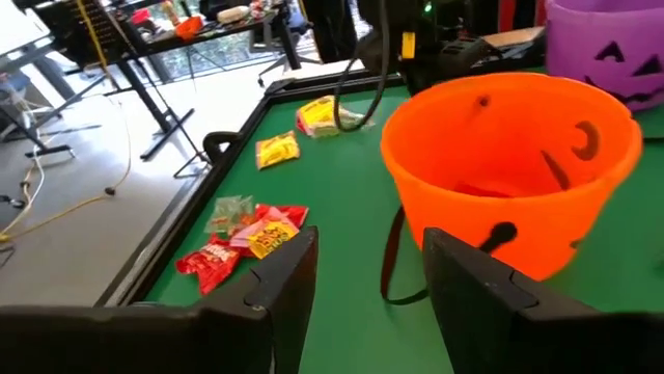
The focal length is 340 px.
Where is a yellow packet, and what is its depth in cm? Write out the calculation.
Pixel: (277, 150)
Opposite edges: (256, 156), (296, 143)
Span in the image = sqrt((296 - 256)^2 + (156 - 143)^2) = 42 px
True span ≈ 7.2 cm
Distance = focal length * true span / span in the image = 340 * 7.2 / 42 = 58.3 cm
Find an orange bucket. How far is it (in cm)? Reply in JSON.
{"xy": [510, 145], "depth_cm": 35.0}
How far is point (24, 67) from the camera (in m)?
3.449
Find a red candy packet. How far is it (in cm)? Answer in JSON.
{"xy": [211, 263], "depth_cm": 40.2}
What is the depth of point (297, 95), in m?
0.711
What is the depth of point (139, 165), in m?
2.637
